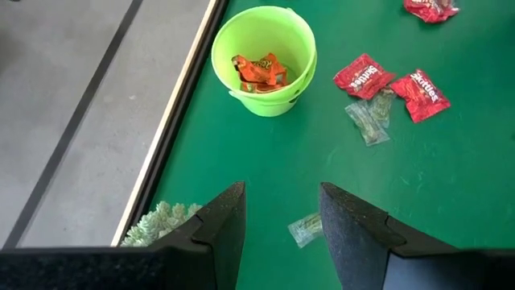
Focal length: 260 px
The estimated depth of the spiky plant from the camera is 32 centimetres.
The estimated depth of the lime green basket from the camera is 41 centimetres.
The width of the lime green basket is 15 centimetres.
